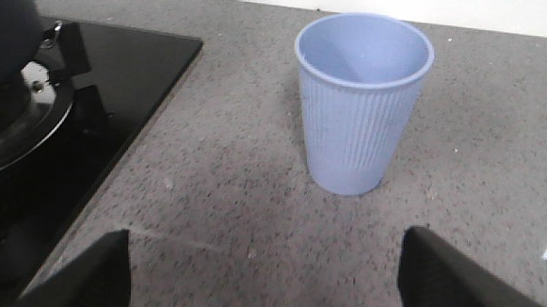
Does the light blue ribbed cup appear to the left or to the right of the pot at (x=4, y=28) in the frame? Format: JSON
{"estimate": "right"}
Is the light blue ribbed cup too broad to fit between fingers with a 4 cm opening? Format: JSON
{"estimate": true}
